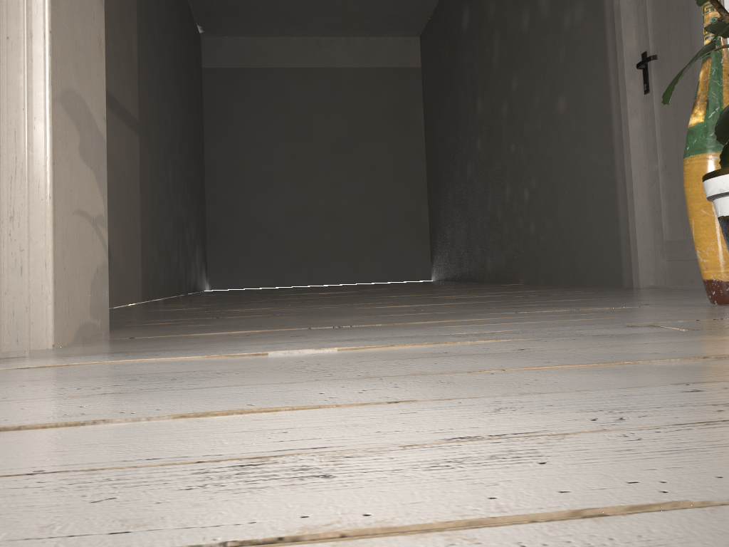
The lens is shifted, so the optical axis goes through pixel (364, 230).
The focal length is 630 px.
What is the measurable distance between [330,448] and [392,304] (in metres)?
2.06

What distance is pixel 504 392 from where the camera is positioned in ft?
2.27

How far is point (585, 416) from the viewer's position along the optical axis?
0.57 m

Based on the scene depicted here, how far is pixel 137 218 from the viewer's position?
13.1 ft

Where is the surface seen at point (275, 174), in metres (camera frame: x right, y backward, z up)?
(-1.06, -7.45, 0.67)

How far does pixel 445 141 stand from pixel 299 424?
6279mm

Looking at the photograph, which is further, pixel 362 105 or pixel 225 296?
pixel 362 105

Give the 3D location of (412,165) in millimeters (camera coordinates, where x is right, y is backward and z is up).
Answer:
(584, -7656, 788)

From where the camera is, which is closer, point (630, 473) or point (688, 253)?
point (630, 473)

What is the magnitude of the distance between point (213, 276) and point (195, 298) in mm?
3018

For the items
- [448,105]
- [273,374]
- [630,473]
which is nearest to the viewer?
[630,473]

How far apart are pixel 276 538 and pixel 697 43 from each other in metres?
3.03

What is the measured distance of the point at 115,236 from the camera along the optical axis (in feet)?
11.4

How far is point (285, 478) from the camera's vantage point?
0.42m

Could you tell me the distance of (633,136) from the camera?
10.5 ft

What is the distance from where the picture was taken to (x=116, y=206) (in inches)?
138

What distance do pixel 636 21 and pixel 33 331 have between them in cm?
308

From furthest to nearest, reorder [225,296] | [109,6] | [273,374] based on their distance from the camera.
[225,296] → [109,6] → [273,374]

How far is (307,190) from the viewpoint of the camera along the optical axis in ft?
24.6

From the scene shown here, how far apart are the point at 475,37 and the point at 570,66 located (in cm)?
197

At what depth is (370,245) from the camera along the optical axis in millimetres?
7529

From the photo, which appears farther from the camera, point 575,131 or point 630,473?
point 575,131

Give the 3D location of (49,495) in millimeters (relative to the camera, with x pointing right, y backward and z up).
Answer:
(-205, -409, -172)
